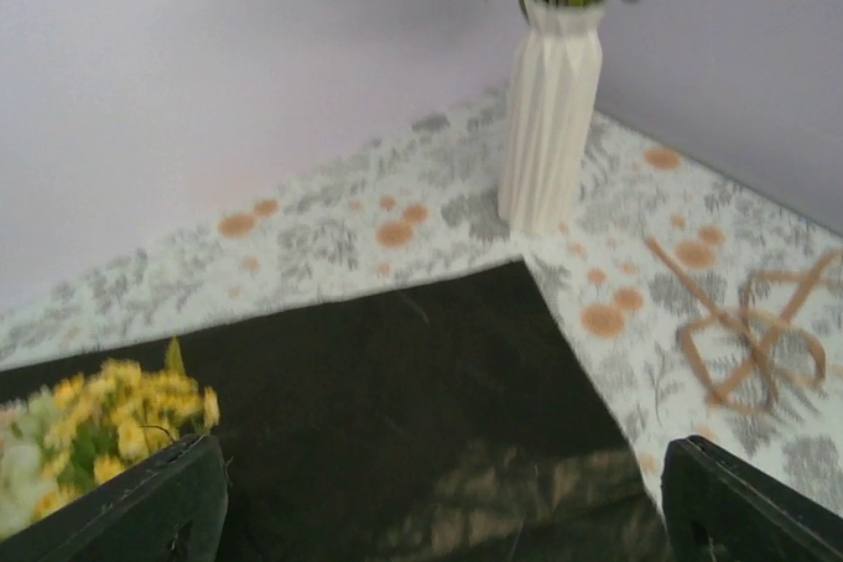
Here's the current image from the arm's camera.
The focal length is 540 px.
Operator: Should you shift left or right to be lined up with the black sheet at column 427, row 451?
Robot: left
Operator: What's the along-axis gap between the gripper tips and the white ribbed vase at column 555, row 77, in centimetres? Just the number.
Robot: 41.7
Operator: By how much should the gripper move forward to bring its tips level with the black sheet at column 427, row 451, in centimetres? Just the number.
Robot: 25.2
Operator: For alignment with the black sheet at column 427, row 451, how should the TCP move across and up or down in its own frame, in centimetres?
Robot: 1.1 to the left, 23.7 down
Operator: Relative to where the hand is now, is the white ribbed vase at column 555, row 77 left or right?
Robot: right
